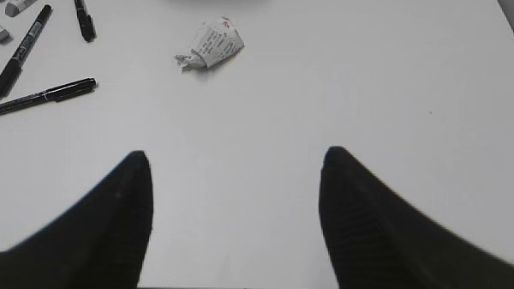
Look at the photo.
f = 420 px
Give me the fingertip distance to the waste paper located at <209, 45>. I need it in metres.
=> The waste paper located at <209, 45> is 0.316 m away.
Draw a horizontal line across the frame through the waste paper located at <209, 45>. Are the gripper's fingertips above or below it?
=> The gripper's fingertips appear below the waste paper located at <209, 45> in the frame.
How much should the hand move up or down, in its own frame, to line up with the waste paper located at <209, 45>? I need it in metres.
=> The up/down offset of the waste paper located at <209, 45> from the tool axis, in the tool frame, is 0.058 m down.
